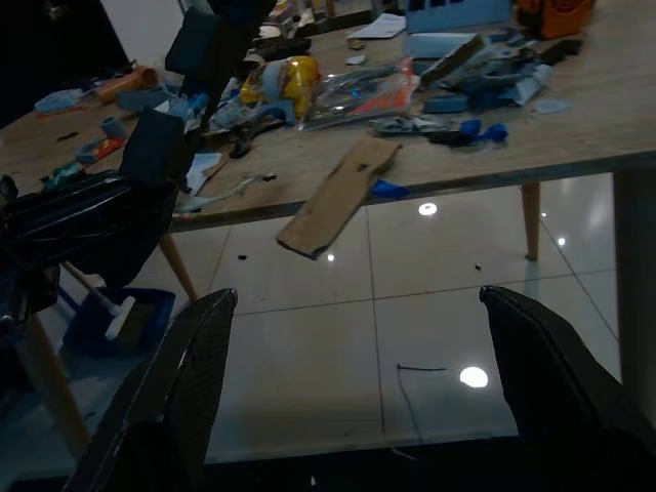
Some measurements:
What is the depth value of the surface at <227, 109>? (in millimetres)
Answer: 523 mm
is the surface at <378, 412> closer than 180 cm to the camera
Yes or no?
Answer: yes
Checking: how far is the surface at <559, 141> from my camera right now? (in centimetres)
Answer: 34.7 cm
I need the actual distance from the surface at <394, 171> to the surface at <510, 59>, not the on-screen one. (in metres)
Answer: 0.198 m
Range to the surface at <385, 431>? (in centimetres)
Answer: 88.3 cm
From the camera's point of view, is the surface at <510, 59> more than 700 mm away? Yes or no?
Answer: no
